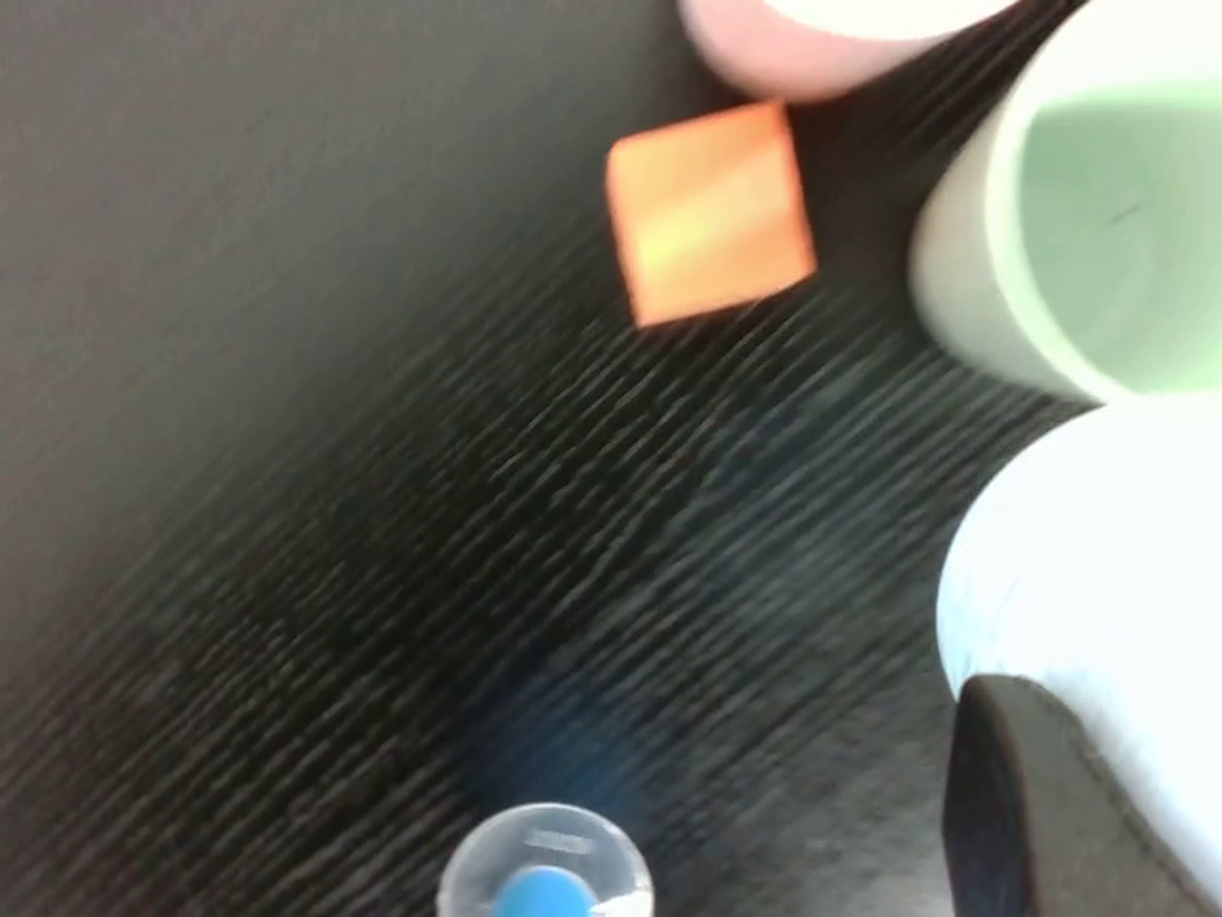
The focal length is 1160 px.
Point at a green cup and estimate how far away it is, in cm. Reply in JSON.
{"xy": [1108, 251], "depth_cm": 29.7}
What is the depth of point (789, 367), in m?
0.302
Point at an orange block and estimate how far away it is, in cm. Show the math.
Position in the image: (711, 235)
Opposite edges: (686, 121), (733, 307)
Size in pixels = √((733 − 686)² + (307 − 121)²) = 192 px
Physical size ≈ 4.5 cm
Depth = focal length × physical size / size in pixels = 1160 × 4.5 / 192 = 27.2 cm
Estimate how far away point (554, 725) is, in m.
0.301
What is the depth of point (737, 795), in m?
0.302
